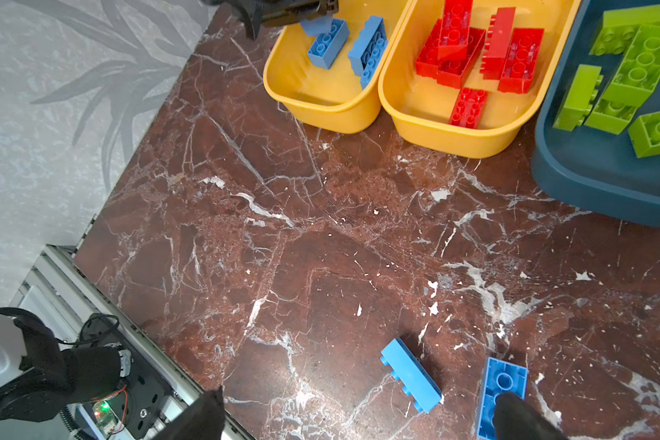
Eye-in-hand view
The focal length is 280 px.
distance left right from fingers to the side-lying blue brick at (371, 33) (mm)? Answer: Right by 27 mm
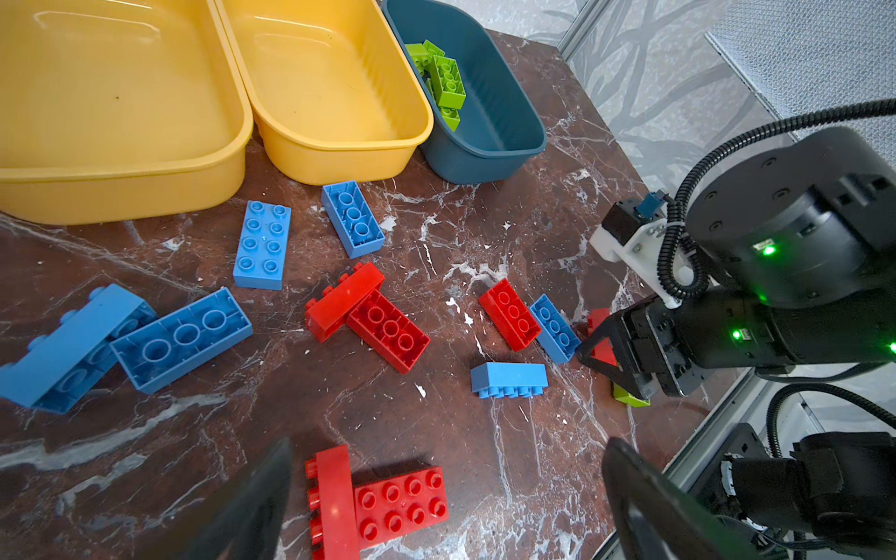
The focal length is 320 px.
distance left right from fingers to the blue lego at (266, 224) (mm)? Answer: Left by 142 mm
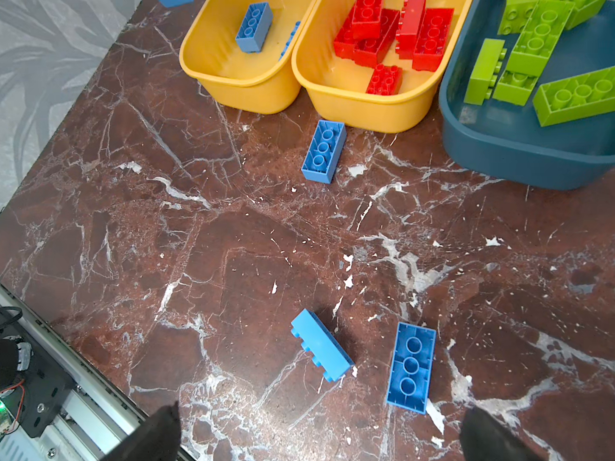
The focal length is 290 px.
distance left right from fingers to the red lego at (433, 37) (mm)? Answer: Right by 136 mm
